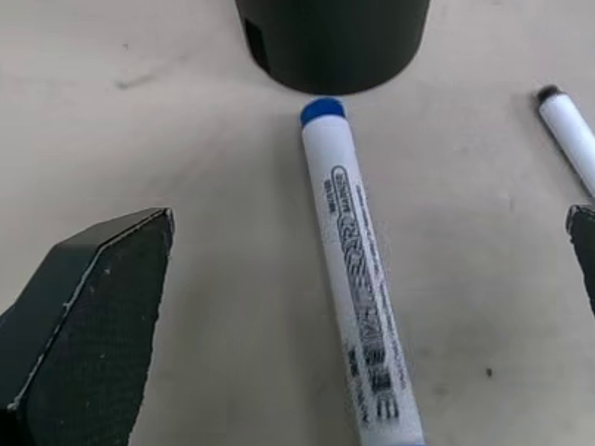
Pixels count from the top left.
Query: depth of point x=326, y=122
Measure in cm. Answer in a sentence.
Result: The range from the camera to point x=326, y=122 is 14.3 cm.
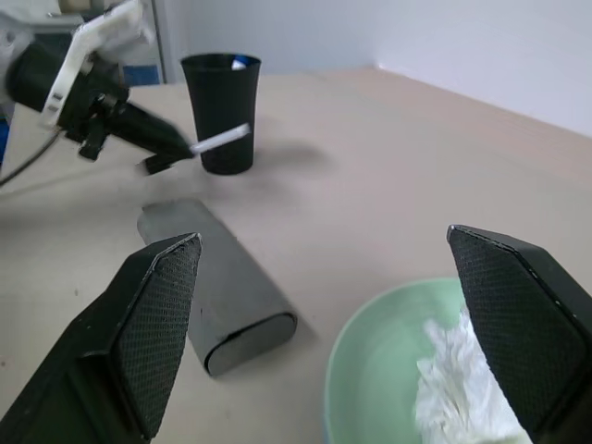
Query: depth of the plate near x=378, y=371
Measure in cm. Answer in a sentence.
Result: The range from the camera to the plate near x=378, y=371 is 20.2 cm.
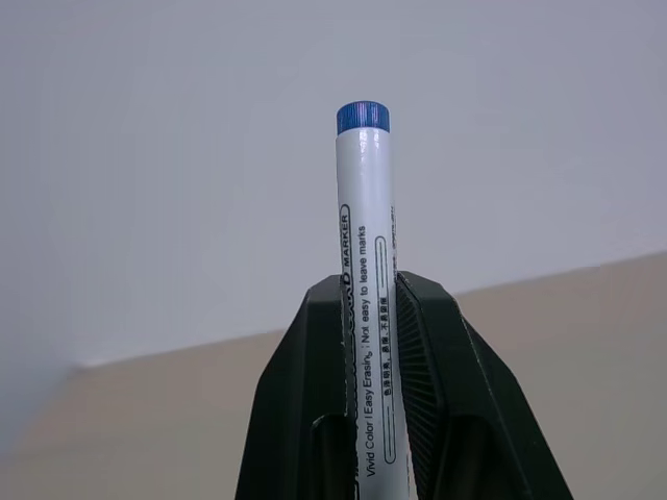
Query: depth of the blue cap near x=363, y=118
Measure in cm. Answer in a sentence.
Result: The range from the camera to the blue cap near x=363, y=118 is 9.3 cm.
